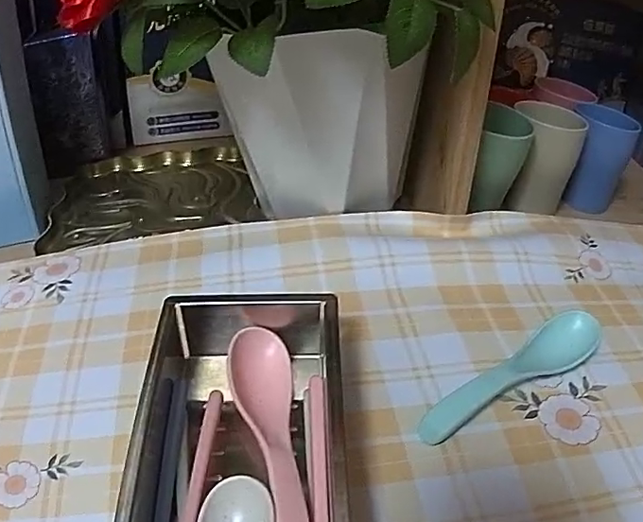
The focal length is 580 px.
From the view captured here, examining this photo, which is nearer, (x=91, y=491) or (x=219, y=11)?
(x=91, y=491)

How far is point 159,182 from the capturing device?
1.902 feet

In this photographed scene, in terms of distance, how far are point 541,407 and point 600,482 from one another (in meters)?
0.058

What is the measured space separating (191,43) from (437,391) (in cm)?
26.2

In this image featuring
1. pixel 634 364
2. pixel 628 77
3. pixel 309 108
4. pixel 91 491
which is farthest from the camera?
pixel 628 77

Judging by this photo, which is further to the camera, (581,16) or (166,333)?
(581,16)

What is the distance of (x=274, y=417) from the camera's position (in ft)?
0.943

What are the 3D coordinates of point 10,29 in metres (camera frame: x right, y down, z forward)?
(-0.266, -0.217, 0.429)

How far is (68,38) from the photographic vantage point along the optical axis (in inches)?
20.32

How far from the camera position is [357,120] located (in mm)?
403

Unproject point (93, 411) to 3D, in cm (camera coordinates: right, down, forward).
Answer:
(-12.9, 7.8, 30.1)

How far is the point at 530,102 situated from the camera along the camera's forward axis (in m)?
0.518

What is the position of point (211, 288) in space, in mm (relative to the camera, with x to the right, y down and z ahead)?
(-74, 17, 390)

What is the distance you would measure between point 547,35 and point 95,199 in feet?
1.633

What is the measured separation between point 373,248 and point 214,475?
0.209 metres

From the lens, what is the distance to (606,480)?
0.266 metres

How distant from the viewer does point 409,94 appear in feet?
1.375

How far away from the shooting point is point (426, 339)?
1.157 ft

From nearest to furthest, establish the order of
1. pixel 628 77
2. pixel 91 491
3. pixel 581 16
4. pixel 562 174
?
1. pixel 91 491
2. pixel 562 174
3. pixel 581 16
4. pixel 628 77

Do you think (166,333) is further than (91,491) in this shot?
Yes

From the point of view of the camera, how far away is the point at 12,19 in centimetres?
43.0

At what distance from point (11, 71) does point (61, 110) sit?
0.125 meters

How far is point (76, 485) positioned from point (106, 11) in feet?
0.900
